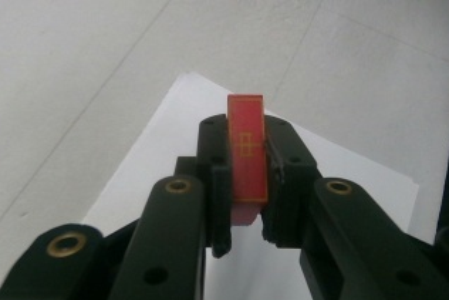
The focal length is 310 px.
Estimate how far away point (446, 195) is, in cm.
19.9
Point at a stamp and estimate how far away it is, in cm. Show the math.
Position in the image: (246, 150)
Endpoints: (244, 93), (250, 223)
Apparent size = √((250 - 244)² + (223 - 93)²) = 130 px
Physical size ≈ 4.5 cm
Depth = focal length · physical size / apparent size = 310 · 4.5 / 130 = 10.7 cm
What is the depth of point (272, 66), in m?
0.193
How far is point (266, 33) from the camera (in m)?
0.203
